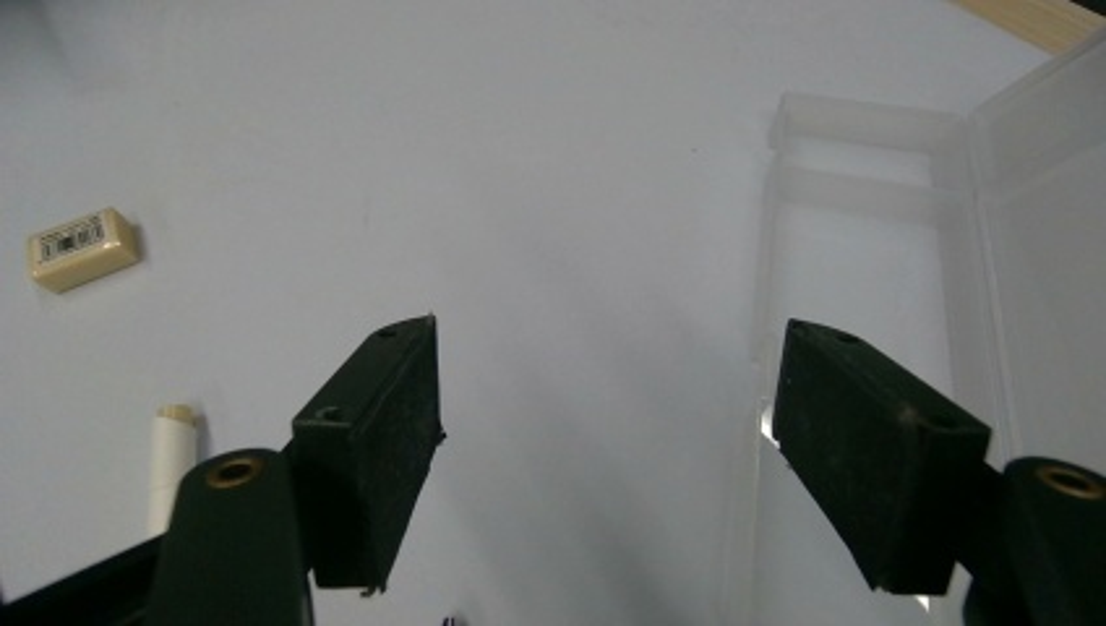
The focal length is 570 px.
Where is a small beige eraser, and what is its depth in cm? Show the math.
Position in the image: (87, 249)
Endpoints: (71, 224), (90, 277)
Apparent span = sqrt((90 - 71)^2 + (277 - 224)^2) = 56 px
Physical span: about 2.3 cm
Distance = focal length * physical span / apparent span = 570 * 2.3 / 56 = 23.4 cm
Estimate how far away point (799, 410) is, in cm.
9.2
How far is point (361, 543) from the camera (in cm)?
7.1
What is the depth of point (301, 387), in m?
0.200
